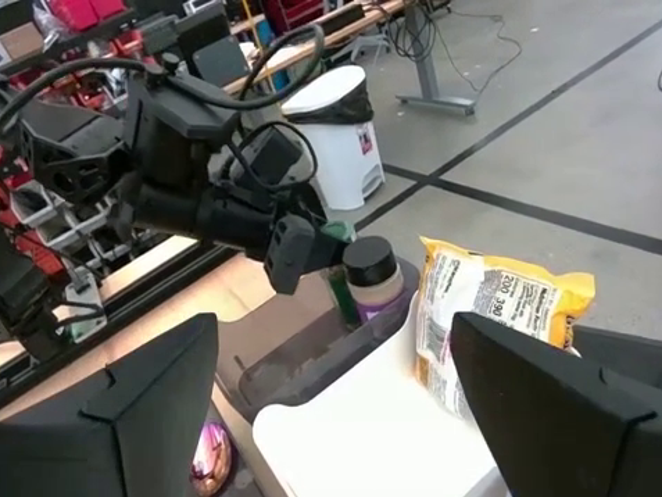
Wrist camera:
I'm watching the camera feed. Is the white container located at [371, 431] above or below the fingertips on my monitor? Below.
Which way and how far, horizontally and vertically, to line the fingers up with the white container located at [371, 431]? Right 5.7 centimeters, then down 21.5 centimeters.
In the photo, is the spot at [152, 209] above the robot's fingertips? Yes.
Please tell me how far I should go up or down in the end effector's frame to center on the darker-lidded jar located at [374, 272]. Down 8.9 centimeters.
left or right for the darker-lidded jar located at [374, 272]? Right.
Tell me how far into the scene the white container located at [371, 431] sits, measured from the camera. 37.4 centimeters.
